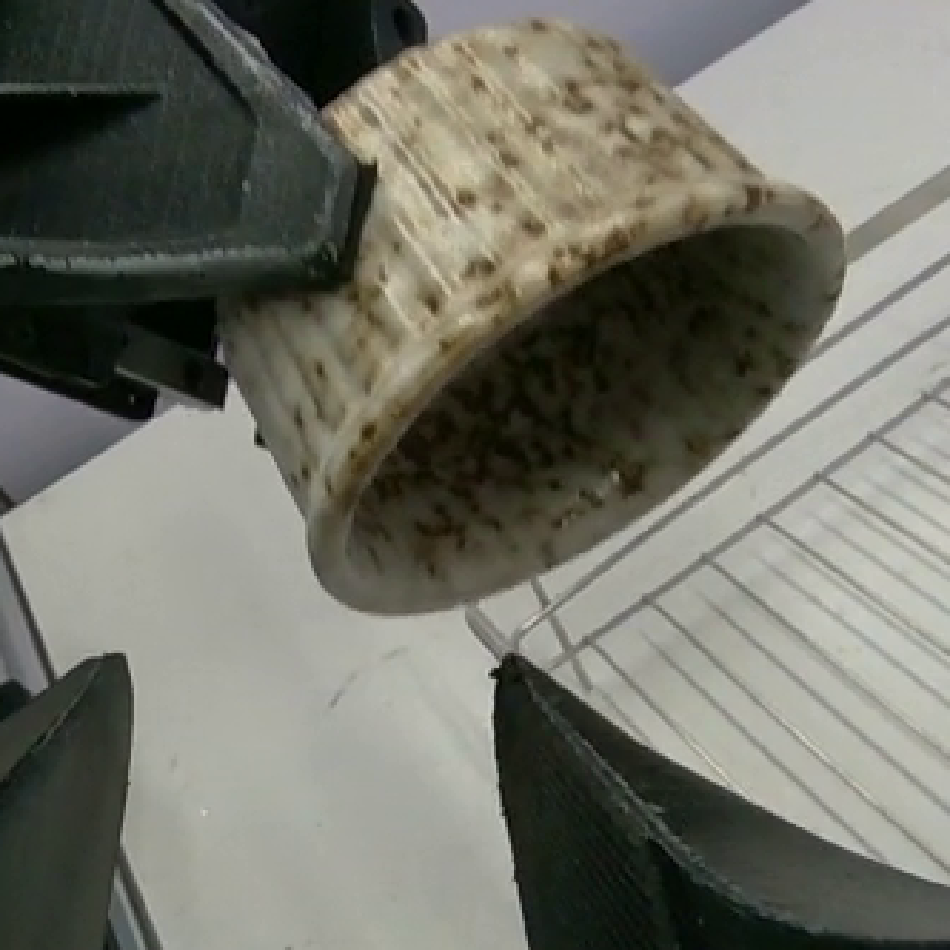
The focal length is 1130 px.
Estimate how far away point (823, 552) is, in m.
0.461
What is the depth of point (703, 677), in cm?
44.6
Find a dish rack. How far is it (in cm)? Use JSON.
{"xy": [911, 623], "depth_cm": 42.5}
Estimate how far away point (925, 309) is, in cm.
52.2
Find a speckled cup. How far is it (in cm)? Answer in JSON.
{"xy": [494, 386], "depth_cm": 15.4}
